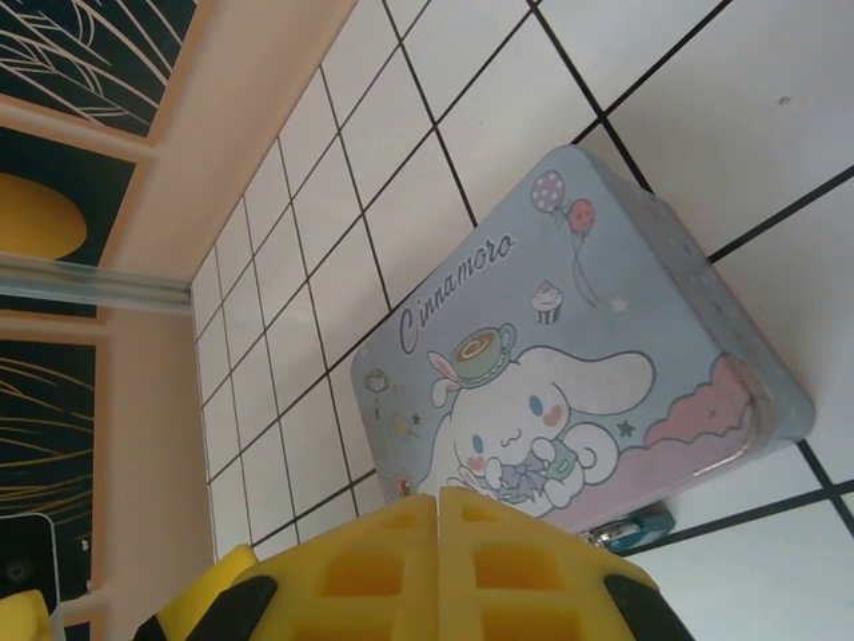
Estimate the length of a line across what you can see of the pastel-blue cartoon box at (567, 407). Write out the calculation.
True span ≈ 13.0 cm
Opposite edges: (454, 251), (640, 507)
Span in the image = √((640 - 454)² + (507 - 251)²) = 316 px
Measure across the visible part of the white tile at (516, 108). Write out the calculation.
True span ≈ 9.2 cm
Opposite edges: (455, 163), (564, 67)
Span in the image = √((564 - 455)² + (163 - 67)²) = 145 px
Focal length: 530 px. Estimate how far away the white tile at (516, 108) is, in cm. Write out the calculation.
Depth = focal length × true span / span in the image = 530 × 9.2 / 145 = 33.6 cm
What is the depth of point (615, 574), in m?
0.063
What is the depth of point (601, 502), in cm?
17.8
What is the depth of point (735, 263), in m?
0.222
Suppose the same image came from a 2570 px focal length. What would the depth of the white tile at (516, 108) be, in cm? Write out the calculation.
Depth = focal length × true span / span in the image = 2570 × 9.2 / 145 = 163.1 cm
